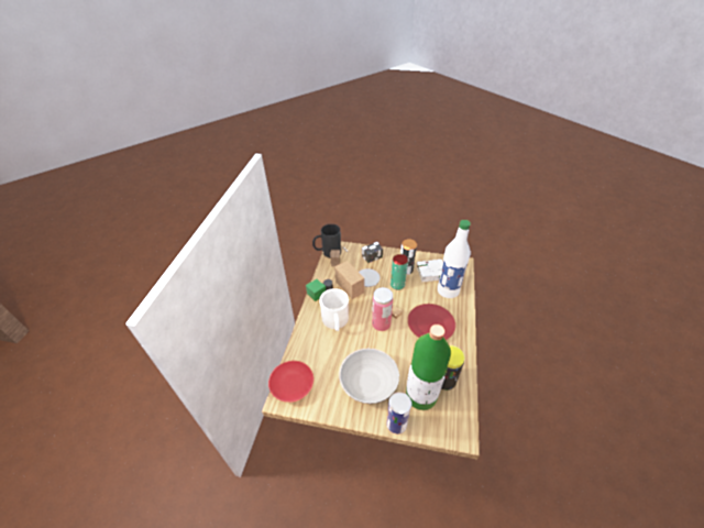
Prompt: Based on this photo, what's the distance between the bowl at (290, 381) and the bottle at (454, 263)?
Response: 61.4 cm

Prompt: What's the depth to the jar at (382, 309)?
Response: 113.5 cm

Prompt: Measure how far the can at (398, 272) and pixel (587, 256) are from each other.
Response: 178.4 cm

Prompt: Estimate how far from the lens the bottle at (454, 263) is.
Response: 120.0 cm

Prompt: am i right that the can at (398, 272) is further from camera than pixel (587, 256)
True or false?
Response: false

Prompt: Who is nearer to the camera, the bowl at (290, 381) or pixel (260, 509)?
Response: the bowl at (290, 381)

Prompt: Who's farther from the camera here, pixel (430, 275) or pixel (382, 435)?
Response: pixel (430, 275)

